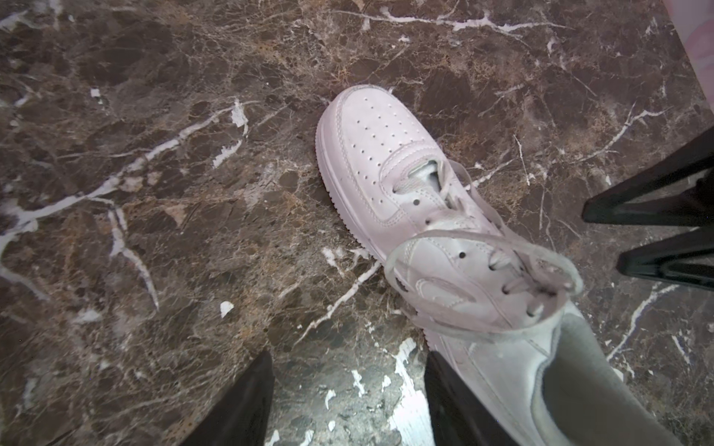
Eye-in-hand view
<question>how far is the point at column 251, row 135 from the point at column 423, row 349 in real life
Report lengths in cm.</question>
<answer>22.4 centimeters</answer>
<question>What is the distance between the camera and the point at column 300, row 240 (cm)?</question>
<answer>20.5 centimeters</answer>
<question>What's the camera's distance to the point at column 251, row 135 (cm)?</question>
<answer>20.6 centimeters</answer>
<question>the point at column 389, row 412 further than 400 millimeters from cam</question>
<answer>no</answer>
